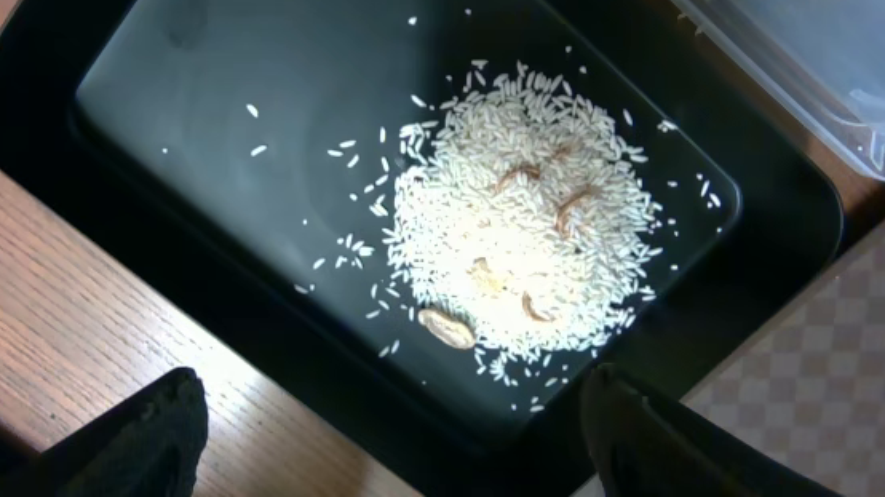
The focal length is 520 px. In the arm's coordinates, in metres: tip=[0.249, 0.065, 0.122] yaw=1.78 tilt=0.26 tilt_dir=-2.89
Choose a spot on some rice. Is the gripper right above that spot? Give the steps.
Rice: pixel (526, 210)
Where the gripper would land: (392, 231)
Error right in the image: about 0.054 m
Error up in the image: about 0.011 m
Image right, in the arm's axes = (cos(yaw), sin(yaw)) = (cos(1.78), sin(1.78)) = (-0.208, 0.978)
Image up, in the arm's axes = (-sin(yaw), cos(yaw)) = (-0.978, -0.208)
Move = error right * image right + error up * image up = 0.054 * (-0.208, 0.978) + 0.011 * (-0.978, -0.208) = (-0.022, 0.051) m
New position = tip + move = (0.249, 0.065) + (-0.022, 0.051) = (0.227, 0.116) m
Length of the move = sqrt((-0.022)^2 + 0.051^2) = 0.056 m
Lined up (within 0.02 m)? 0.056 >= 0.02, so no
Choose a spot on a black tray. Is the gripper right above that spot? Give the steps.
Black tray: pixel (264, 24)
Where the gripper would land: (392, 231)
Error right in the image: about -0.052 m
Error up in the image: about 0.085 m
Image right, in the arm's axes = (cos(yaw), sin(yaw)) = (cos(1.78), sin(1.78)) = (-0.208, 0.978)
Image up, in the arm's axes = (-sin(yaw), cos(yaw)) = (-0.978, -0.208)
Move = error right * image right + error up * image up = -0.052 * (-0.208, 0.978) + 0.085 * (-0.978, -0.208) = (-0.072, -0.069) m
New position = tip + move = (0.249, 0.065) + (-0.072, -0.069) = (0.177, -0.004) m
Length of the move = sqrt((-0.072)^2 + (-0.069)^2) = 0.100 m
Lined up (within 0.02 m)? 0.100 >= 0.02, so no
